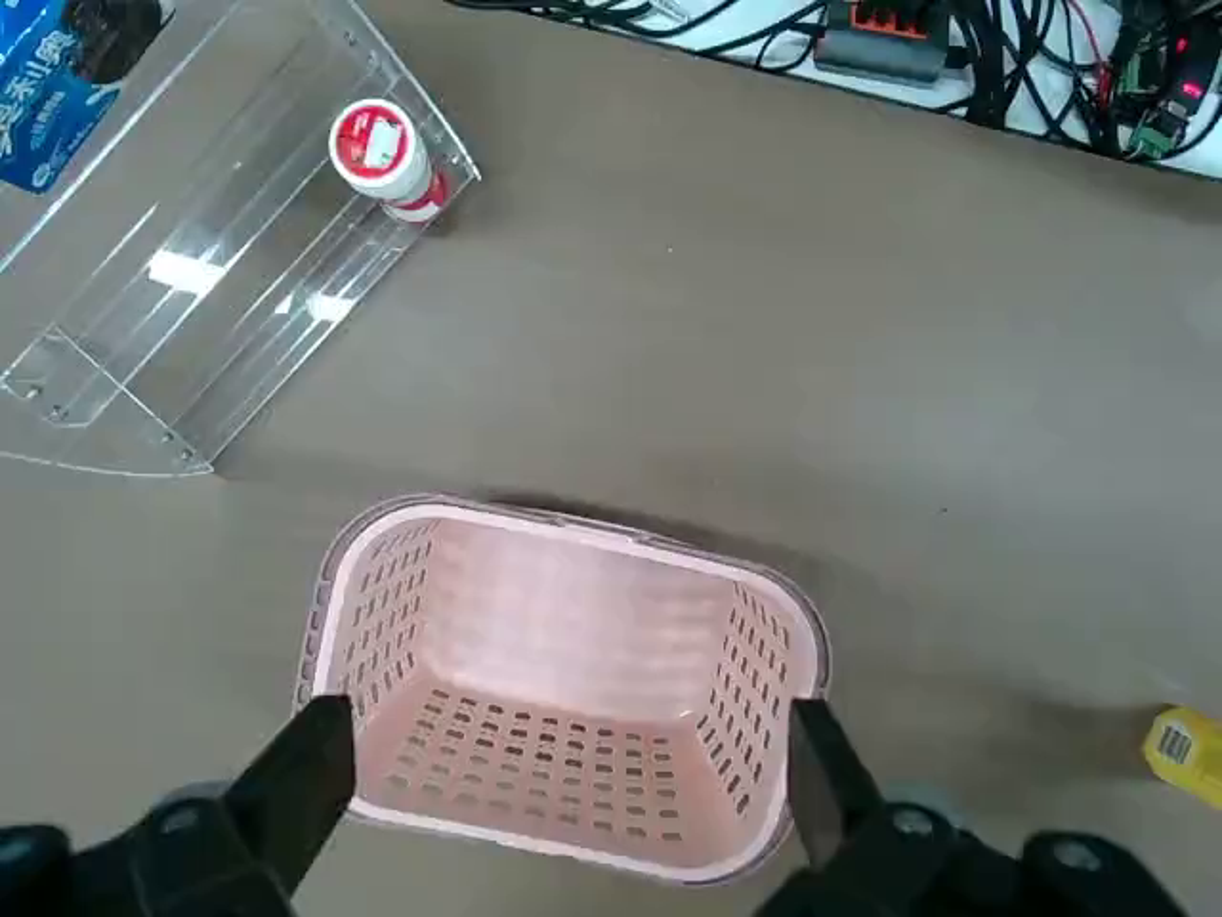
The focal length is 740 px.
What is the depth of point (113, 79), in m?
0.352
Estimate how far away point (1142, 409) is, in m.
0.593
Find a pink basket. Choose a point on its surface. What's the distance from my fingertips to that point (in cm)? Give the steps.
Where the fingertips would meet: at (575, 709), depth ≈ 15.6 cm
Pink basket: at (569, 686), depth ≈ 60.1 cm
Ahead = object depth - fingertip depth = 60.1 - 15.6 = 44.5 cm
Right of the fingertips ≈ -2.8 cm
Down from the fingertips ≈ 12.6 cm
Total distance = √(ahead² + right² + down²) = √(44.5² + (-2.8)² + 12.6²) = 46.3 cm
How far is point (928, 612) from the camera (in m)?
0.606
